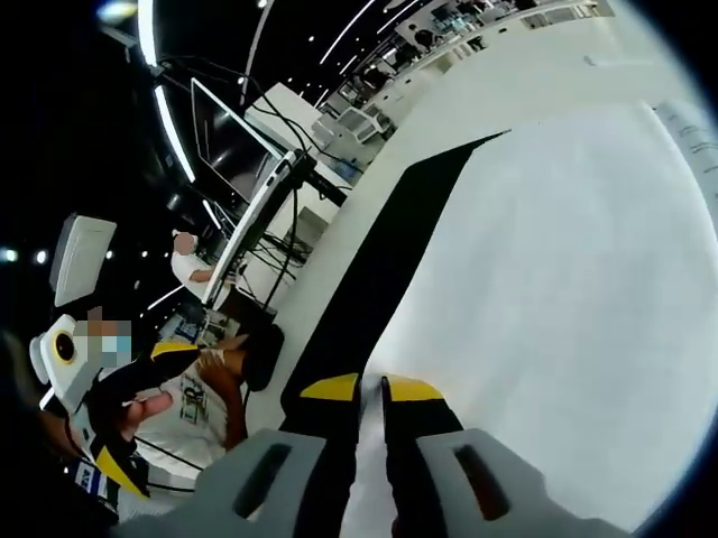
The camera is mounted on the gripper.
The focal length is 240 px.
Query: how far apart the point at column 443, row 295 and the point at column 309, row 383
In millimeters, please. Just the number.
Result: 137
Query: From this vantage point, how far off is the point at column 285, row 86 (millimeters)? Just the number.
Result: 3316
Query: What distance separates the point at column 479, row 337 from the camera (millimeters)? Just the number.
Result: 98
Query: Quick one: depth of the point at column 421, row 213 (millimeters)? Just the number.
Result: 201
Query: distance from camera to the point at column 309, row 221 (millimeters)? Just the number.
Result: 1822
